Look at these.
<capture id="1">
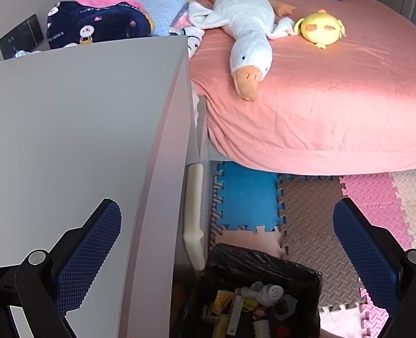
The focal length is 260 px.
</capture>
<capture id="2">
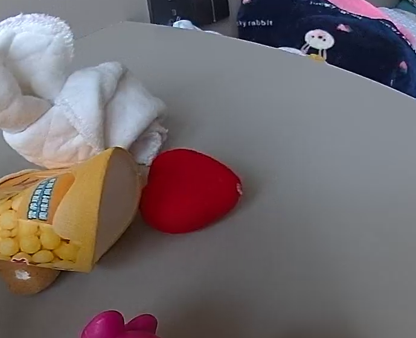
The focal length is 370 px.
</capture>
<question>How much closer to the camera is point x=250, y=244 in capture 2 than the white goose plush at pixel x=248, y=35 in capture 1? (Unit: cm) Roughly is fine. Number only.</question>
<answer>62</answer>
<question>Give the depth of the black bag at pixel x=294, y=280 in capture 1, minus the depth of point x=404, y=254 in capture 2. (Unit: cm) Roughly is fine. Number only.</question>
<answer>53</answer>
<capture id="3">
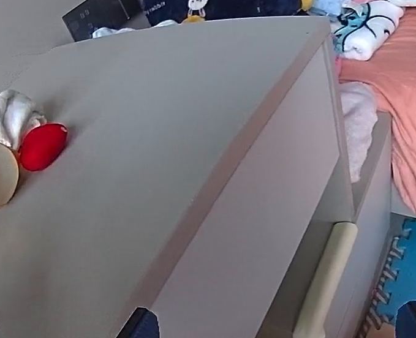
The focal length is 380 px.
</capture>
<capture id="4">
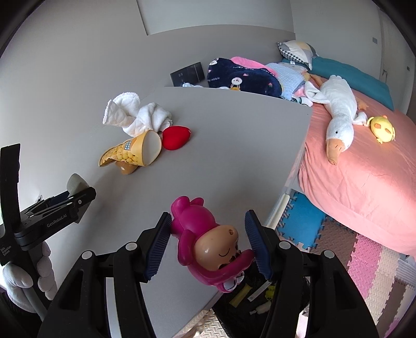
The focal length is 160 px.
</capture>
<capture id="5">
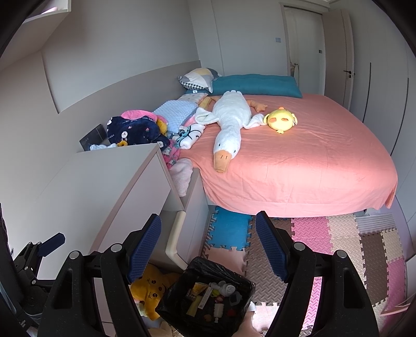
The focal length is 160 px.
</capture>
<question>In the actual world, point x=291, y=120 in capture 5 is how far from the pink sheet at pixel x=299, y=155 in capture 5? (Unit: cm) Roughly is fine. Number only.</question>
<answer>29</answer>
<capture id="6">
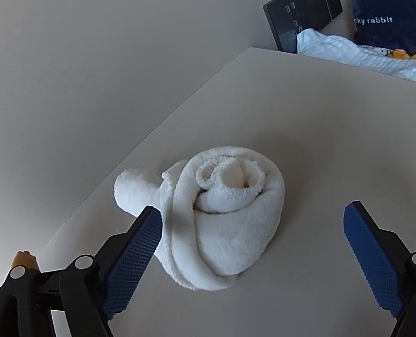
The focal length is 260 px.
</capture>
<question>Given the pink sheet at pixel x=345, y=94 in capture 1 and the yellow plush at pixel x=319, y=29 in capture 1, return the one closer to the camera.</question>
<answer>pink sheet</answer>
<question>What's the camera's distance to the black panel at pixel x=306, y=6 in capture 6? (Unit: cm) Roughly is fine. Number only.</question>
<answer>30</answer>
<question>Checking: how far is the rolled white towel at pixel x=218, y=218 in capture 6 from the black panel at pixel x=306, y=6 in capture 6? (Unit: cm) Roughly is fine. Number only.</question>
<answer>34</answer>
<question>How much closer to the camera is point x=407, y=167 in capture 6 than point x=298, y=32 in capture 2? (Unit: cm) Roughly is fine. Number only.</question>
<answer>38</answer>
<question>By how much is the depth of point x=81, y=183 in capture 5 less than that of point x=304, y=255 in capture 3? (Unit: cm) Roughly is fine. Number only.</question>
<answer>16</answer>
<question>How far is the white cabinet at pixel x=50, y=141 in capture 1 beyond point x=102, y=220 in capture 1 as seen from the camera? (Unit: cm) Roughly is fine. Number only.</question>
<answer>15</answer>
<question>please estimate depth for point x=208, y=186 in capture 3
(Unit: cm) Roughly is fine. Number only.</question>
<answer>22</answer>
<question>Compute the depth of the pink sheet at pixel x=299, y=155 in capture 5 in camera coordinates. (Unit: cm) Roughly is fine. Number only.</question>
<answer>74</answer>
